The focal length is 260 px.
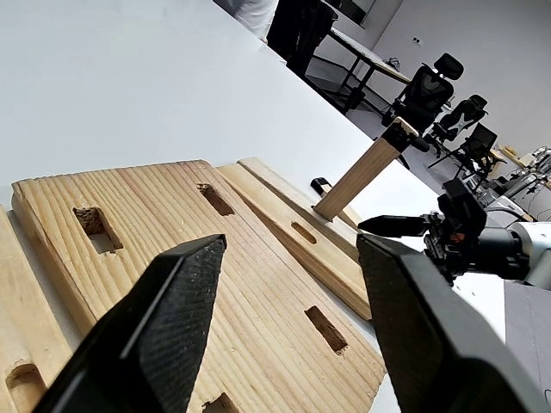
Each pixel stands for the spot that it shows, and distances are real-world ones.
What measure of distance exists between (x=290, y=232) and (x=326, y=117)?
460mm

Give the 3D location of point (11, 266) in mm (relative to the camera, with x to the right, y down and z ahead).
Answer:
(-141, 22, 134)

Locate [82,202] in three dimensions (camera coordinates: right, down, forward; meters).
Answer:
(-0.126, -0.013, 0.164)

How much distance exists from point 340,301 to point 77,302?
0.196m

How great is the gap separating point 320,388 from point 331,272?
10.3 cm

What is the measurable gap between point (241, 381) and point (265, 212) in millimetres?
148

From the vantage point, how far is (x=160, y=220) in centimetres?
18.2

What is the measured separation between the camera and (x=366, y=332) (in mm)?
233

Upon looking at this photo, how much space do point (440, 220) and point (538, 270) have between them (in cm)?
10.0

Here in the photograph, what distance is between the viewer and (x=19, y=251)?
0.140 meters

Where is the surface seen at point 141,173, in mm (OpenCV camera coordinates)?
(-110, -39, 202)

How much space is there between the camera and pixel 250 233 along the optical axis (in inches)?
8.56

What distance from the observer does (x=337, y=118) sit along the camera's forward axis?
2.120 feet

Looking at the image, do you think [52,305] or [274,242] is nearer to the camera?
[52,305]

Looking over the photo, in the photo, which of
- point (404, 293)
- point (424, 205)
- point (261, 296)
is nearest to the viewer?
point (404, 293)

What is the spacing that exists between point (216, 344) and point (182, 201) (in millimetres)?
111

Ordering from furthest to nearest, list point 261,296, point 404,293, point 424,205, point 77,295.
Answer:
point 424,205
point 261,296
point 77,295
point 404,293

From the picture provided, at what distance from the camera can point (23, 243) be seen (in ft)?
0.498

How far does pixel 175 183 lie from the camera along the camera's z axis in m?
0.213

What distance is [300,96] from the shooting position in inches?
24.37

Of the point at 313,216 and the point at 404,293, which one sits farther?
the point at 313,216

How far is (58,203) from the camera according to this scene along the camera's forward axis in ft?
0.516
